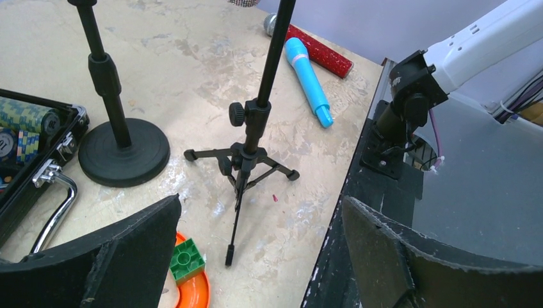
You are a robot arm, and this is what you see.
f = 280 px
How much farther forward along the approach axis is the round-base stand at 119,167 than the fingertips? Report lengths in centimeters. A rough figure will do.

14 cm

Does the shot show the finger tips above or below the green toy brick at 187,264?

above

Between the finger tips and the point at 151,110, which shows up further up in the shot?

the point at 151,110

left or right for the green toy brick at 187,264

left

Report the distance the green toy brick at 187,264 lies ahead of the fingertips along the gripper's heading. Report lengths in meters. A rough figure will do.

0.02 m

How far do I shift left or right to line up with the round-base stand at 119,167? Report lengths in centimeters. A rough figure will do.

19 cm to the left

